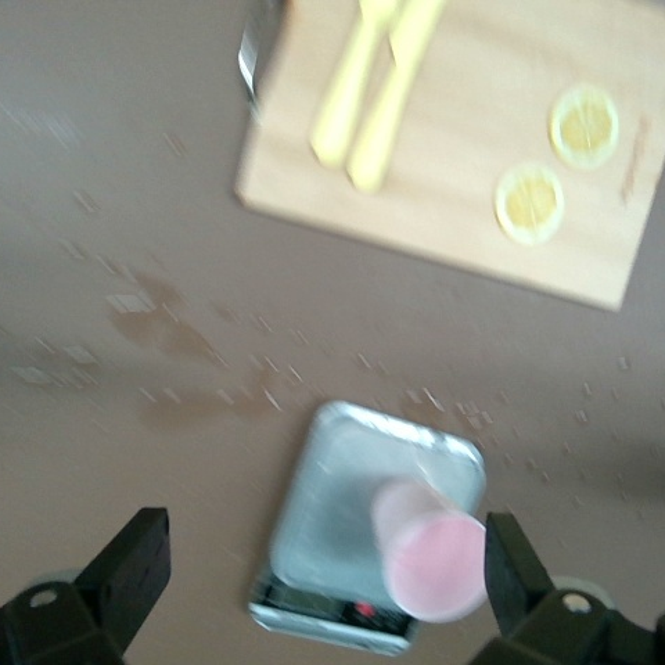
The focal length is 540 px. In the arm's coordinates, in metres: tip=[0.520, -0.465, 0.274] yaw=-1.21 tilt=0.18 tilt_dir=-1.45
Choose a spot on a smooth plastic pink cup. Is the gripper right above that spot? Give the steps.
Smooth plastic pink cup: pixel (430, 543)
Going straight down, the gripper lands at: (290, 372)
Offset right in the picture: about 0.080 m
Offset up in the picture: about -0.093 m
Picture right, in the arm's axes = (cos(yaw), sin(yaw)) = (cos(-1.21), sin(-1.21)) = (0.353, -0.936)
Picture up, in the arm's axes = (-sin(yaw), cos(yaw)) = (0.936, 0.353)
Move = offset right * picture right + offset up * picture up = 0.080 * (0.353, -0.936) + (-0.093) * (0.936, 0.353) = (-0.059, -0.108) m
Goal = tip + move = (0.520, -0.465) + (-0.059, -0.108) = (0.461, -0.573) m
Length of the move = sqrt((-0.059)^2 + (-0.108)^2) = 0.123 m
Lined up (within 0.02 m)? 0.123 >= 0.02, so no
